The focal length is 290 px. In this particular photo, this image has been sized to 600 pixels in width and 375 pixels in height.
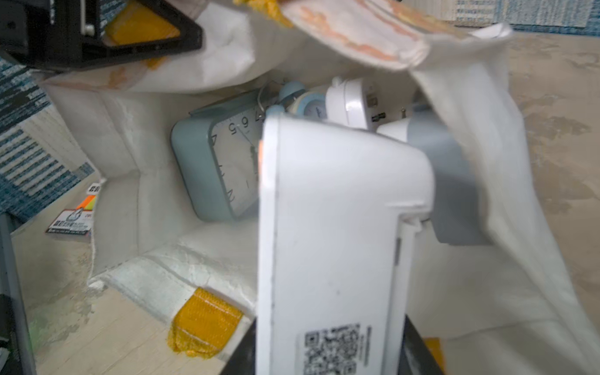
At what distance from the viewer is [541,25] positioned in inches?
16.82

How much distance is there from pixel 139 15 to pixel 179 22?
24mm

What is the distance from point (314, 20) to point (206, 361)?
11.09 inches

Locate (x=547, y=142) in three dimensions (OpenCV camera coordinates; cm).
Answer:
(26.9, -4.5, 28.9)

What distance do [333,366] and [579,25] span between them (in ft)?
1.956

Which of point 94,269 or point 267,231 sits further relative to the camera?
point 94,269

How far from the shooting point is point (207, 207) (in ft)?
0.953

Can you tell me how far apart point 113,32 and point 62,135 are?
517 millimetres

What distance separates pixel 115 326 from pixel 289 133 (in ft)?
1.224

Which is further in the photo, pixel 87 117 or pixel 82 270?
pixel 82 270

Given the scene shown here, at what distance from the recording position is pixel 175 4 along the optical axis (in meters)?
0.211

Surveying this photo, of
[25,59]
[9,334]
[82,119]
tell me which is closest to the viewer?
[25,59]

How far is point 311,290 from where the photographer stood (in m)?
0.066

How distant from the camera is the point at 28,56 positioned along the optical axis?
6.67 inches

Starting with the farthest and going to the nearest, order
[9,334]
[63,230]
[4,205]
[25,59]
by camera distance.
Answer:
[4,205] → [63,230] → [9,334] → [25,59]

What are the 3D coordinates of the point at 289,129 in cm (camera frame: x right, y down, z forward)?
(-0.2, -1.2, 6.2)

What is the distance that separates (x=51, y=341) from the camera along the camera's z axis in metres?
0.364

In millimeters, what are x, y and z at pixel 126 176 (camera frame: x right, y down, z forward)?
(-128, -9, 235)

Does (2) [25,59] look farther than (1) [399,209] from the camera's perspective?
Yes

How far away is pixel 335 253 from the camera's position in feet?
0.214

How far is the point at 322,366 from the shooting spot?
69 millimetres

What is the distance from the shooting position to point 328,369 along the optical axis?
0.228ft

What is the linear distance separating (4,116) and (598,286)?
0.811 meters
